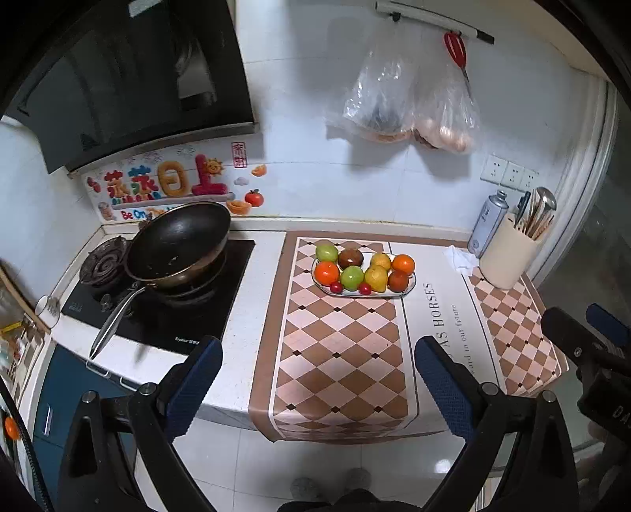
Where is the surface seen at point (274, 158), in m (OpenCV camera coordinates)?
(-0.119, -0.304, 0.621)

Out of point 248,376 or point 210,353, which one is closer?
point 210,353

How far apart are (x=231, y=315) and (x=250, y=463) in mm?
873

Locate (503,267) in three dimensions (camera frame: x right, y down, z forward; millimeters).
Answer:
(559, 1, 569)

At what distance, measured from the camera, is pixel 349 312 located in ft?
1.846

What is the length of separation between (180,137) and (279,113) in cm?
26.3

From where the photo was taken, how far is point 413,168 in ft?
2.016

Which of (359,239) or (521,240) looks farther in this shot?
(359,239)

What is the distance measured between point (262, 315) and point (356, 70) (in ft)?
2.093

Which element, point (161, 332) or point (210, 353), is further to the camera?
point (161, 332)

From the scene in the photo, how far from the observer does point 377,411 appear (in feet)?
1.292

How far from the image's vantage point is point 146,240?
56.9cm

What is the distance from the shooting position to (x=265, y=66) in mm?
426

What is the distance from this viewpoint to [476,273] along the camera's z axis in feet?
2.151

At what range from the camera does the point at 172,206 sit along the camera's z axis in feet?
2.399

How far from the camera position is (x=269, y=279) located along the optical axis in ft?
2.080

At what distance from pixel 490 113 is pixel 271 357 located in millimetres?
856
